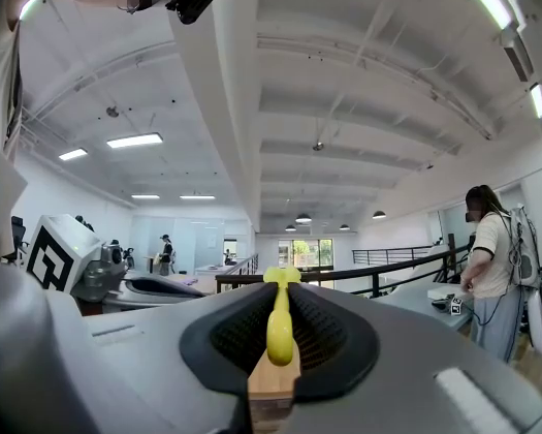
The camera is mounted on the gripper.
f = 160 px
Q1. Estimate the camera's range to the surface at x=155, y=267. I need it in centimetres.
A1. Around 511.0 cm.

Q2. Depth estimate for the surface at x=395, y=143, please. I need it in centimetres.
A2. Estimated at 320.5 cm.

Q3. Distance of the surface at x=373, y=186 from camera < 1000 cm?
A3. Yes.

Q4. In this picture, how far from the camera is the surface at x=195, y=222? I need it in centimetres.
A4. 591.4 cm, roughly.

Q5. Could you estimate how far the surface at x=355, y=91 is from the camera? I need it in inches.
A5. It's about 78.1 in away.

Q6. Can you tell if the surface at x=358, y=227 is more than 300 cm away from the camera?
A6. Yes.

